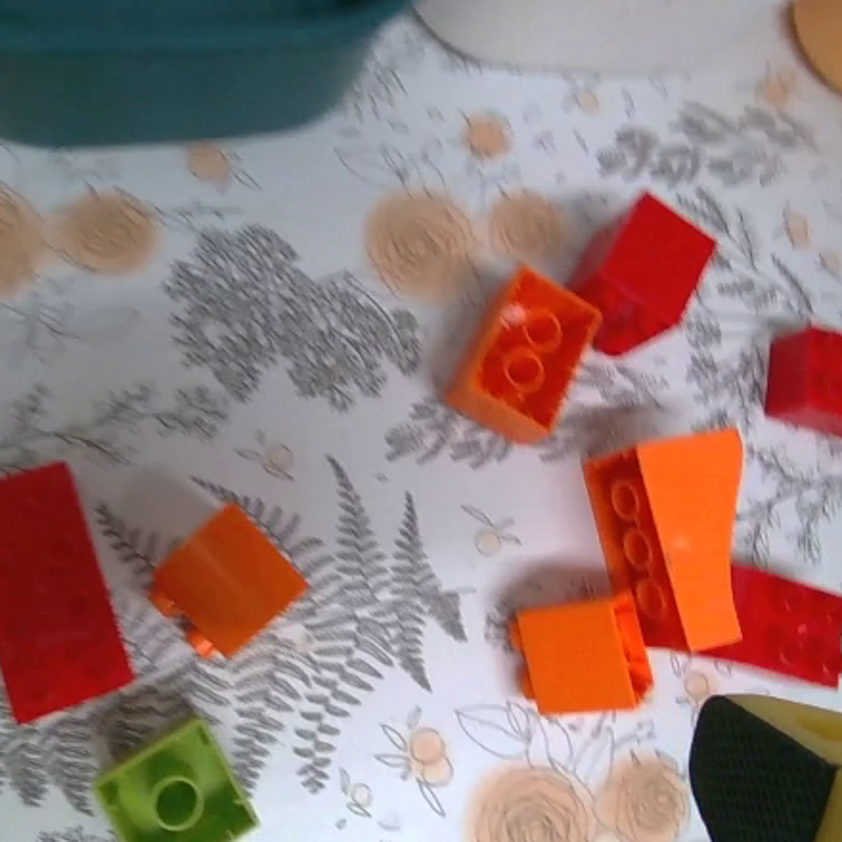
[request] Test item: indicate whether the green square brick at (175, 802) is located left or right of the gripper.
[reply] left
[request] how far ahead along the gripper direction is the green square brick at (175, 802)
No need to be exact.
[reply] 6cm
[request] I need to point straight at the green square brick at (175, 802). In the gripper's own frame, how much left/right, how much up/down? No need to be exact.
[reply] left: 4cm / down: 9cm
